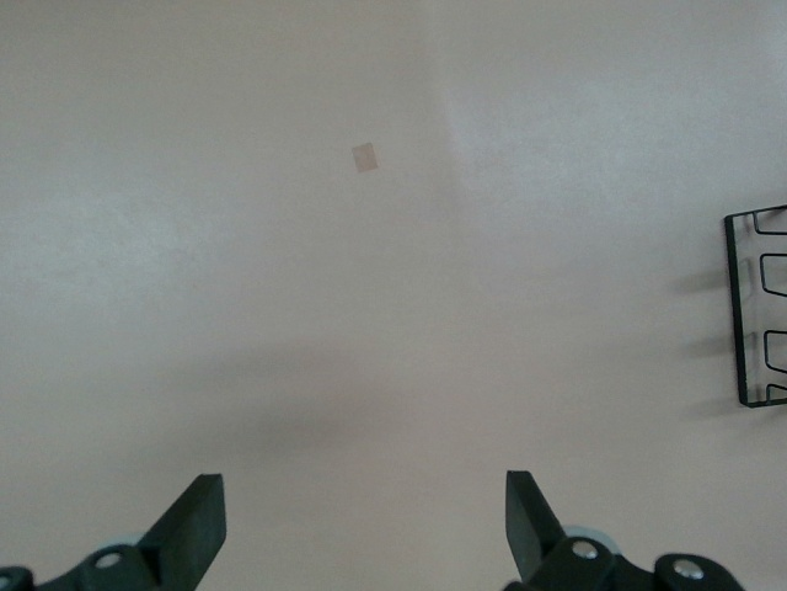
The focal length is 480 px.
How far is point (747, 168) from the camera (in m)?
0.528
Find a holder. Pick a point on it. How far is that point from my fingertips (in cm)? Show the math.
Where the fingertips would meet: at (367, 481), depth ≈ 16.4 cm
Holder: at (753, 309), depth ≈ 54.5 cm
Forward = object depth − fingertip depth = 54.5 − 16.4 = 38.1 cm
Right of the fingertips ≈ 42.1 cm
Down from the fingertips ≈ -5.2 cm
Distance = √(forward² + right² + down²) = √(38.1² + 42.1² + (-5.2)²) = 57.0 cm
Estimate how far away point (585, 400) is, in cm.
56.4
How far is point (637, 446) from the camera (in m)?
0.568
